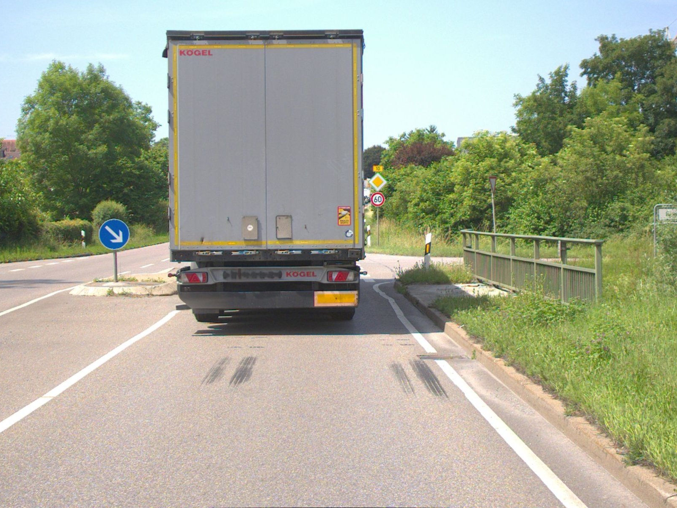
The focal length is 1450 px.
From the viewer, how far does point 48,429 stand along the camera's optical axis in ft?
34.8

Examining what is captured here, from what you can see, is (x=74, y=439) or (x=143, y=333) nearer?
(x=74, y=439)

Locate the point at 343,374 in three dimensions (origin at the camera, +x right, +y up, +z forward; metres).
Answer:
(0.05, -1.18, 14.39)

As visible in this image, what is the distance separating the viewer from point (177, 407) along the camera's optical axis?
11.9m

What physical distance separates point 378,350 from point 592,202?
40565mm

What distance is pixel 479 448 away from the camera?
9.91 m

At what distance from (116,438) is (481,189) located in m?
53.8

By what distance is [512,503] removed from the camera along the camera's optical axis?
8.03 m

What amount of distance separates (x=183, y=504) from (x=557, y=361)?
580 centimetres

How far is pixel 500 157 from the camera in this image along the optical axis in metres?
63.6

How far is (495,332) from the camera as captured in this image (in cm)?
1628

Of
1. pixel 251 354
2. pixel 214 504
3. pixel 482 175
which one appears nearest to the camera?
pixel 214 504

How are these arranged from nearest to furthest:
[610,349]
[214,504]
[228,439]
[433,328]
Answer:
[214,504]
[228,439]
[610,349]
[433,328]

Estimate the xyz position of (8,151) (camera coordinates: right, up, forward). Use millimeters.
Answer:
(-14115, 4349, 61839)

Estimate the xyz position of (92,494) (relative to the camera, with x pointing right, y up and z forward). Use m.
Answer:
(-1.38, -1.34, 8.15)

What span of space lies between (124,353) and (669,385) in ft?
24.2

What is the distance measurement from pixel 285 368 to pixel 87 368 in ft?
6.66

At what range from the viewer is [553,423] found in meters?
11.2

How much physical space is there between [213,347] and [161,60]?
12.2 feet

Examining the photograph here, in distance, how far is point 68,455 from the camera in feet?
31.1

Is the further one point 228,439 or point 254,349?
point 254,349

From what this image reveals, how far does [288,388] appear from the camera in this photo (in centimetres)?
1320

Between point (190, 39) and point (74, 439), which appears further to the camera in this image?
point (190, 39)
